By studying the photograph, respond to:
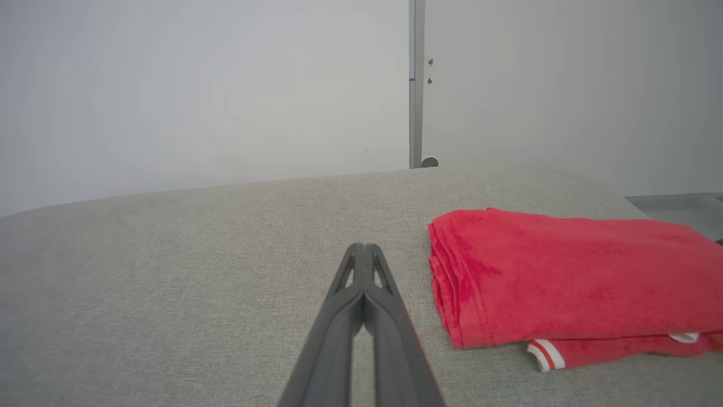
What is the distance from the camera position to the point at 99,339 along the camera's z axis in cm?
21.9

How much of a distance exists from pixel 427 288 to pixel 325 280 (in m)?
0.089

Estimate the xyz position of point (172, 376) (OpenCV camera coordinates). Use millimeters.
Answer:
(-136, 125, 193)

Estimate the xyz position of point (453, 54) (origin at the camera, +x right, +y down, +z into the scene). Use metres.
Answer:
(0.199, -0.318, 0.590)

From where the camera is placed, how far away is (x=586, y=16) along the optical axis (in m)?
0.547

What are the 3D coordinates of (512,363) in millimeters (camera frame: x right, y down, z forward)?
(101, 107, 181)

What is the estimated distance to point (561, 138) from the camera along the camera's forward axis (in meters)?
0.690

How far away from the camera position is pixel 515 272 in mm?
207

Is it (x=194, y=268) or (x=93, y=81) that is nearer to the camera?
(x=194, y=268)

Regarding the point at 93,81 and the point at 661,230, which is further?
the point at 93,81

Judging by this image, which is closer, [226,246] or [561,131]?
[226,246]

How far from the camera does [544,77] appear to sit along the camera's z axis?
24.13 inches

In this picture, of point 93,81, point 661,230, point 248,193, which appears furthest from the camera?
point 93,81

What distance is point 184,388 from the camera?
18.7cm

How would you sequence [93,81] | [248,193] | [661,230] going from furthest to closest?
[93,81]
[248,193]
[661,230]

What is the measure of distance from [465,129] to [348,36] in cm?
35.3

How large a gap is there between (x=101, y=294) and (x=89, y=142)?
594 millimetres

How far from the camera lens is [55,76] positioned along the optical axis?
55.1 centimetres

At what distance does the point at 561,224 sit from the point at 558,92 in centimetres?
54.9

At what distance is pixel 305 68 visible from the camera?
1.826 ft

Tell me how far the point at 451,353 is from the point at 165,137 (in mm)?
725

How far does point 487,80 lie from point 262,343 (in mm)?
667

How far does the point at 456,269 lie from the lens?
226 mm
